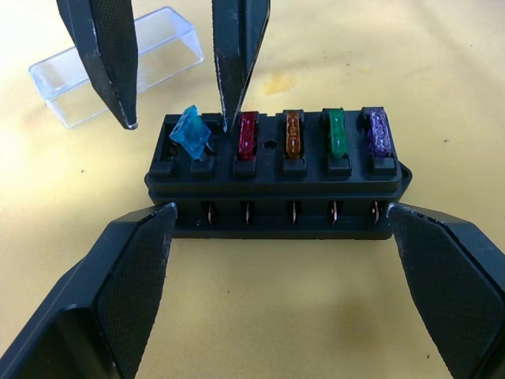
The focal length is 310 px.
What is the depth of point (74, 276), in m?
0.06
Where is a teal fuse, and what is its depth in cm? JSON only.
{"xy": [190, 133], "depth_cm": 11.3}
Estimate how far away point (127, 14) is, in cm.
10.9
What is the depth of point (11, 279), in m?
0.13
